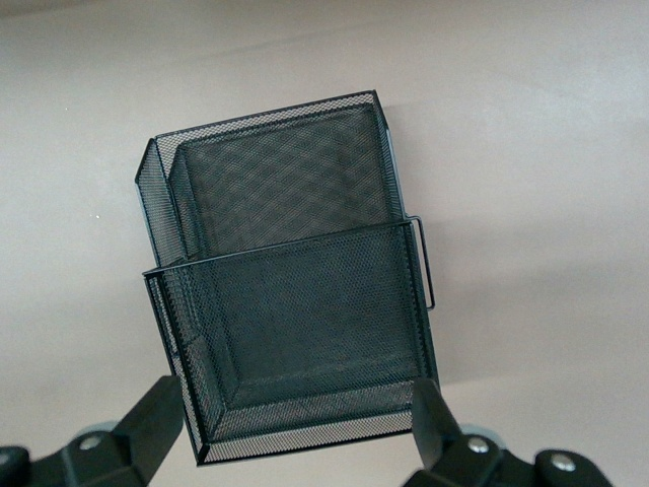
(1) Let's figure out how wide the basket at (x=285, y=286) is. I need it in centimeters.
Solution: 25.2 cm
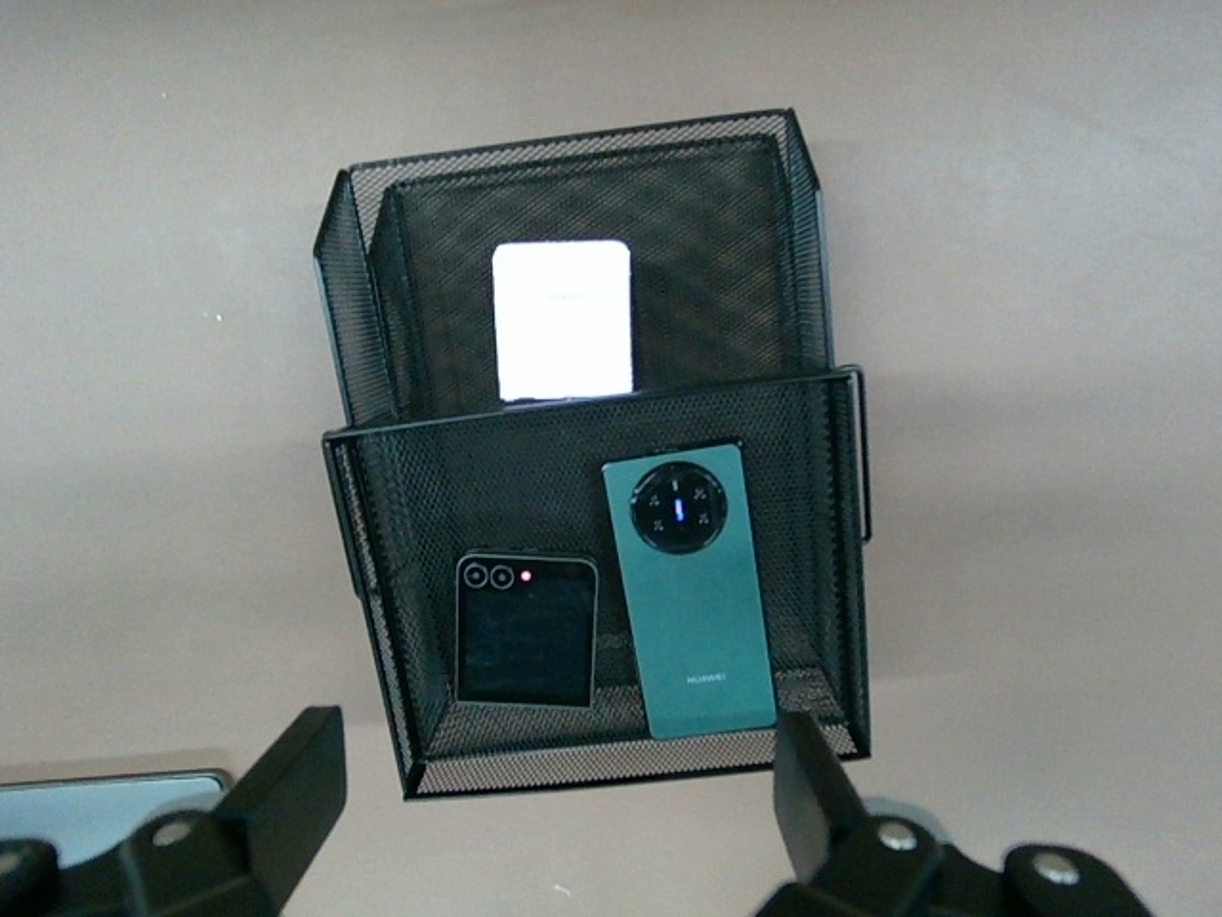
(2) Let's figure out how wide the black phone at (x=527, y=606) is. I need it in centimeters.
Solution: 7.3 cm
